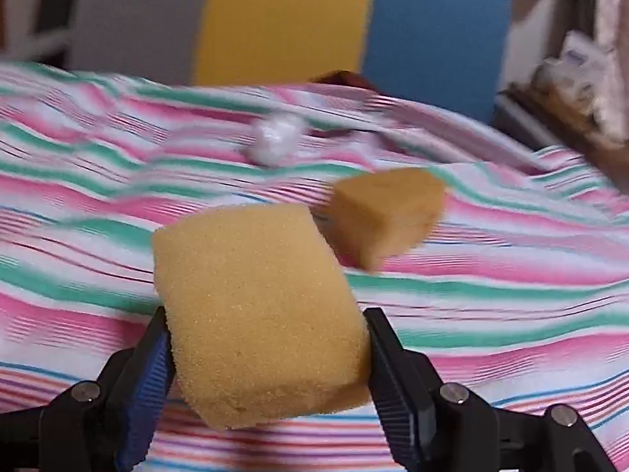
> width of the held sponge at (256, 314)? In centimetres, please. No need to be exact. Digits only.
5
